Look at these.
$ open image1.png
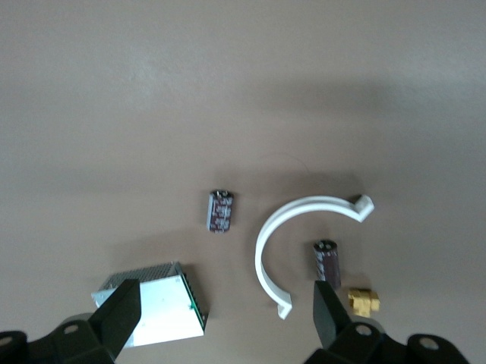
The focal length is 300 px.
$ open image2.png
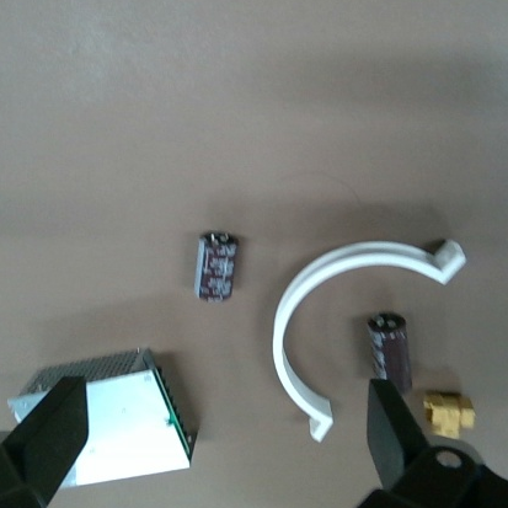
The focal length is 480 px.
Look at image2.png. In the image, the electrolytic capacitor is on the right.
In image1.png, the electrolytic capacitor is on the right.
